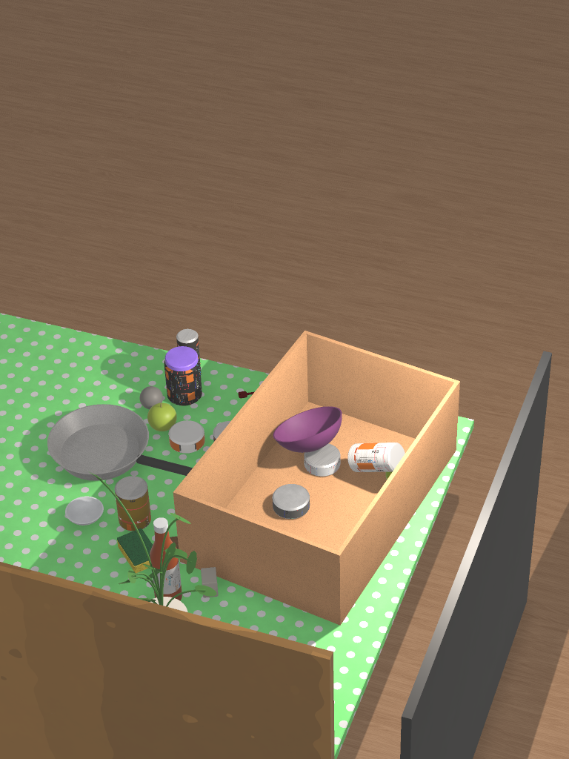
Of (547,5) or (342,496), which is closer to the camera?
(342,496)

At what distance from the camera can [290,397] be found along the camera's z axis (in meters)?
4.07

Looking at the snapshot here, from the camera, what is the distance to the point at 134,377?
14.021 feet

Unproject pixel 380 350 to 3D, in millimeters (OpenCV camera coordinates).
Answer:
(295, -90, 5264)

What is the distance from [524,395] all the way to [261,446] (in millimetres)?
1335

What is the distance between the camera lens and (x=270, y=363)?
5.23 metres

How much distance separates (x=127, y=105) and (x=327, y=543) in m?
2.93

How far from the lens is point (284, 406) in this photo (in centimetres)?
405.4

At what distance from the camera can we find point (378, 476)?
398.7 centimetres

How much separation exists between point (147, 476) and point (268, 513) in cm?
31.4

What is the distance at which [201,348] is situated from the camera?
529.2 cm

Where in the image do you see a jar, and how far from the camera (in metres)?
(183, 376), 4.119 metres

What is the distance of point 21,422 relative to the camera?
4163mm

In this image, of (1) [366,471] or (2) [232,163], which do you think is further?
(2) [232,163]

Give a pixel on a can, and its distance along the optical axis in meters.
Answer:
[187,436], 4.058 meters

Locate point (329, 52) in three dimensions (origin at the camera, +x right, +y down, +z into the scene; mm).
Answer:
(172, -1251, 6570)

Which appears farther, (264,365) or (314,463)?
(264,365)

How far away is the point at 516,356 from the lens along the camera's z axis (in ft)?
17.14

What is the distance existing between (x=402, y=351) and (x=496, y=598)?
146.1 centimetres
